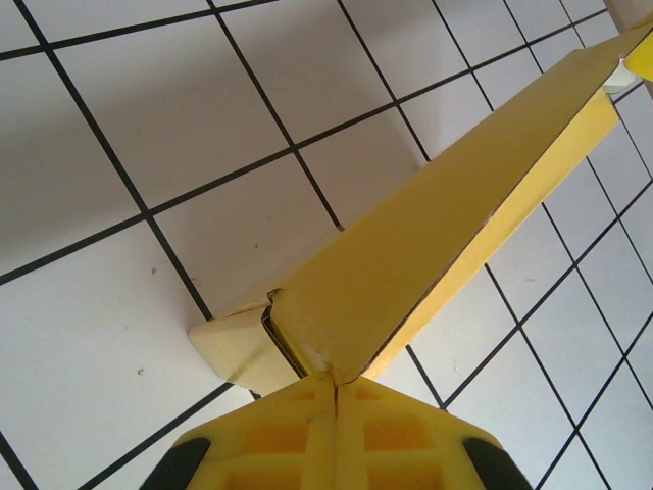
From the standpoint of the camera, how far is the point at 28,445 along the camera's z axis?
175 millimetres

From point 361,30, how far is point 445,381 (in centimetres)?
26.6

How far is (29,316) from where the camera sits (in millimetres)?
183

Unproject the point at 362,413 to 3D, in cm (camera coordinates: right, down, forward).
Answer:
(0.7, 3.0, 7.2)

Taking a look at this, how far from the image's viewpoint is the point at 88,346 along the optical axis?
19.1 centimetres

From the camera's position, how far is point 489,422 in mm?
289

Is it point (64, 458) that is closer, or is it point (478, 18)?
point (64, 458)

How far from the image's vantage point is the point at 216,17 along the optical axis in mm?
255

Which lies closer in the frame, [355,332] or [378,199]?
[355,332]

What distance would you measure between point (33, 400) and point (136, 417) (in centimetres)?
4.4

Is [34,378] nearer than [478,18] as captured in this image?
Yes

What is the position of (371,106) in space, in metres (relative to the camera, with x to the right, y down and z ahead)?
(0.035, -0.103, 0.297)

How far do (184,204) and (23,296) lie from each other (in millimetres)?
86

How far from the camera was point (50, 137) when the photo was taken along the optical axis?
0.658 ft

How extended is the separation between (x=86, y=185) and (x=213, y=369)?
11.5cm

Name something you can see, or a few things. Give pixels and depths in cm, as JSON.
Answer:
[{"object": "long yellow panel", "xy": [438, 230], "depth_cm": 11.6}]

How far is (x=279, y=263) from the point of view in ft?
0.793

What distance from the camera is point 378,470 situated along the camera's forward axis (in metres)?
0.057
